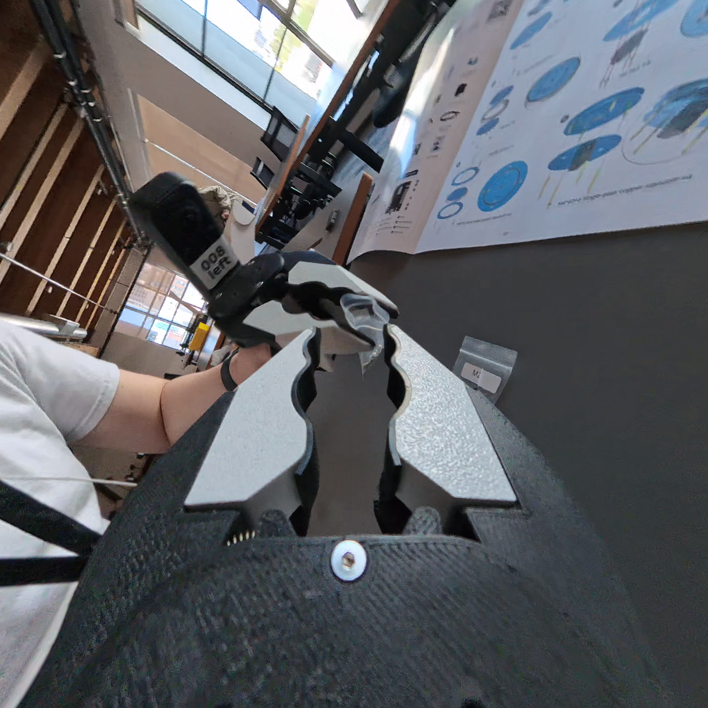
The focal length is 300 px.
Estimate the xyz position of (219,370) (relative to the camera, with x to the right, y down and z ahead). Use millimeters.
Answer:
(-171, 21, 380)

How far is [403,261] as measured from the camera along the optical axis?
12.23 inches

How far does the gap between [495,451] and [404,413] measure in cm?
2.4

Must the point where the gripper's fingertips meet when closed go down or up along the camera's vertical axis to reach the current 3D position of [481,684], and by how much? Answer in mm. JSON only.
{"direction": "down", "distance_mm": 56}

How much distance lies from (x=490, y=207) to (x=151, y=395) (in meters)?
0.461

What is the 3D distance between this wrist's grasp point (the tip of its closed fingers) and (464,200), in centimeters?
18.8

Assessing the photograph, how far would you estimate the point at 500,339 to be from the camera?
0.185 meters

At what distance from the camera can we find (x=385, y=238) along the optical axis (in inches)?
13.09

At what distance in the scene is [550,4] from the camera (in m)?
0.250

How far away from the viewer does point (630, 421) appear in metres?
0.121

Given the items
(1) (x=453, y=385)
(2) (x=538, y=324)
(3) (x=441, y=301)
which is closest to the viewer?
(1) (x=453, y=385)

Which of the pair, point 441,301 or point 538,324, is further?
point 441,301

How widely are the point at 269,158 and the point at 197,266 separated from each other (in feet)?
17.929

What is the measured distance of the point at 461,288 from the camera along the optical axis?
22.7 cm

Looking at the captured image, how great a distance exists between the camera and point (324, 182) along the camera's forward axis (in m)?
2.444

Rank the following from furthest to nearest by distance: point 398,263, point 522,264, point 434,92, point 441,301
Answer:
point 434,92 > point 398,263 > point 441,301 > point 522,264

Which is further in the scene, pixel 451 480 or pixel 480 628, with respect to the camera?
pixel 451 480

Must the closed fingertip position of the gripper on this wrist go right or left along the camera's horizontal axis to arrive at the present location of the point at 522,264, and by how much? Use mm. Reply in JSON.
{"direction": "right", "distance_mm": 109}

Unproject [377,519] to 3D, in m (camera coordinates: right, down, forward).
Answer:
(0.017, 0.121, 0.217)

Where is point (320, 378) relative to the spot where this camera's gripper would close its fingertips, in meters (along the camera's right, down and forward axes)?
(-0.041, 0.044, 0.231)

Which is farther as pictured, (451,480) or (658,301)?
(658,301)

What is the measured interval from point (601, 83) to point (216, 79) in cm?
539.8

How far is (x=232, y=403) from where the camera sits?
0.089 m

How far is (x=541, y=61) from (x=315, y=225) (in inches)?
34.44

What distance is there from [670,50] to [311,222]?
1.054 meters

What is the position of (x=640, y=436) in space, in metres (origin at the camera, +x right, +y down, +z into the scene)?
(0.113, 0.033, 0.117)

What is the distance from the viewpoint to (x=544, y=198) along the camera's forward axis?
19.2cm
